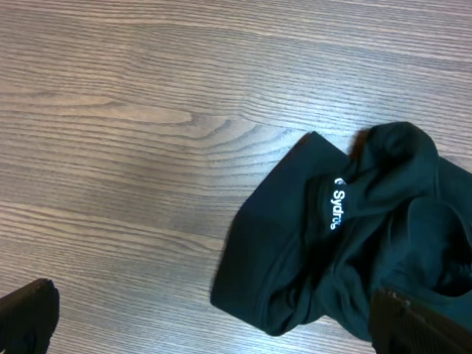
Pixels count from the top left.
Q: How far left or right of the fingertips is the dark fabric at (x=385, y=220) in millimeters? Positive means right.
A: 151
Q: Estimate how much forward motion is left before the fingertips come level with the dark fabric at (x=385, y=220). (Unit: millimeters)
A: 174
